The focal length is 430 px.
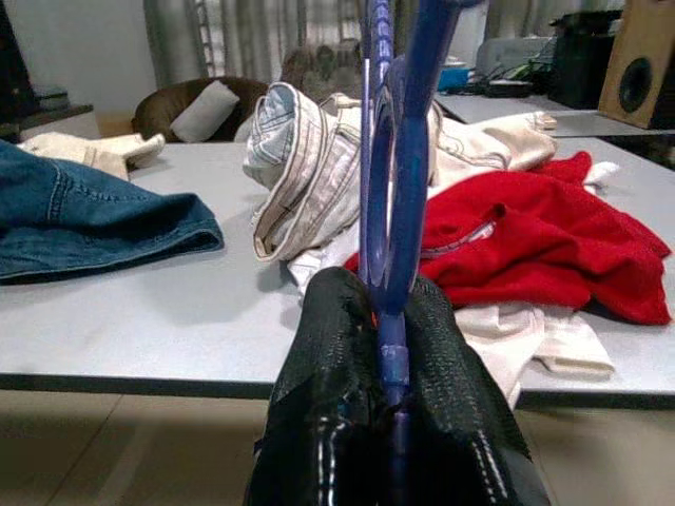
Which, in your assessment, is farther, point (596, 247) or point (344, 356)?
point (596, 247)

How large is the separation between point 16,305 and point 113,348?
0.418 feet

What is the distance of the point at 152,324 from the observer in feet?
1.111

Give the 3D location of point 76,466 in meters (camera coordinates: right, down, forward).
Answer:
(-0.617, 0.510, 1.009)

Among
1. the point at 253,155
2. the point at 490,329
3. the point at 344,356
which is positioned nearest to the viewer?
the point at 344,356

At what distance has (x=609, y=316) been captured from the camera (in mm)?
325

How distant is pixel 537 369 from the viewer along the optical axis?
27.6 centimetres

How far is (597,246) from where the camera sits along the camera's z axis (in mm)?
318

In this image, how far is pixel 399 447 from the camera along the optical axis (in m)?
0.062

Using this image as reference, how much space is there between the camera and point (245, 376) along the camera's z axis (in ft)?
0.917

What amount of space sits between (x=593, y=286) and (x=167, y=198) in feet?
1.315

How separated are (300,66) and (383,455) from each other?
5.152ft

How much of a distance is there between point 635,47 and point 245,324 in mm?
1107

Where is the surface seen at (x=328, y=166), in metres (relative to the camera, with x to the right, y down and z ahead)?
(-0.007, -0.072, 0.359)

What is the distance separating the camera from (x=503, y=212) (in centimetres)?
31.2

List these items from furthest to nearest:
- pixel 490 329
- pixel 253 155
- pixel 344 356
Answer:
pixel 253 155 > pixel 490 329 > pixel 344 356

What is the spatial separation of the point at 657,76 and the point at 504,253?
89.4cm

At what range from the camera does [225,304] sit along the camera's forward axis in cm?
35.8

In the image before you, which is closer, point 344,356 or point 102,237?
point 344,356

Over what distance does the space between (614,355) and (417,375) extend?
29.3 centimetres

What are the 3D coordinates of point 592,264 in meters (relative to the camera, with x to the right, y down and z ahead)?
(0.185, 0.009, 0.307)

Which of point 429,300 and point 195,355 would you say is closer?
point 429,300

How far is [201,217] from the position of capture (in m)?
0.455
